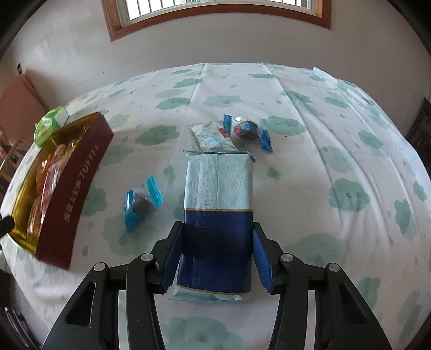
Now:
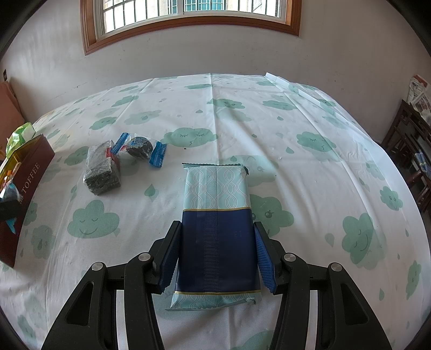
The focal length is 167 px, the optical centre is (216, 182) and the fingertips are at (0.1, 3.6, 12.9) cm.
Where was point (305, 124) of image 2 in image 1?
[360, 122]
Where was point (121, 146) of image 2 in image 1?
[231, 128]
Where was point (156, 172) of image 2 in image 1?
[269, 156]
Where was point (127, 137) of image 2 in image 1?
[232, 120]
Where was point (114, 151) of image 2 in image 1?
[229, 132]
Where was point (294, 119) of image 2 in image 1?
[352, 117]
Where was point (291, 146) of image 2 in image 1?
[357, 142]
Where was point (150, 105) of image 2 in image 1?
[224, 90]
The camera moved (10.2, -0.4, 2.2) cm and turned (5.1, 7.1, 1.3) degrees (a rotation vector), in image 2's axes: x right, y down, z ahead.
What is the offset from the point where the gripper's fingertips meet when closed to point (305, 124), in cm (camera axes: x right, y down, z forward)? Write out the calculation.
In image 1: (360, 122)
Lens distortion: too large to triangulate
Depth ≈ 24.1 cm
Right of the camera ≈ 15.2 cm
Down from the camera ≈ -9.9 cm
From the fingertips = (right, down, depth) - fingertips = (15.2, -9.9, 24.1) - (0.1, 3.6, 12.9) = (15.1, -13.5, 11.2) cm
If I closed now, would that point be between the fingertips? no
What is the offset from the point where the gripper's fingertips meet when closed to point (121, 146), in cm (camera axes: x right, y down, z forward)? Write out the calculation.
In image 1: (231, 128)
Lens distortion: too large to triangulate
Depth ≈ 16.5 cm
Right of the camera ≈ -10.8 cm
Down from the camera ≈ -4.2 cm
From the fingertips = (right, down, depth) - fingertips = (-10.8, -4.2, 16.5) - (0.1, 3.6, 12.9) = (-10.9, -7.8, 3.6) cm
If I closed now, would that point be between the fingertips? no
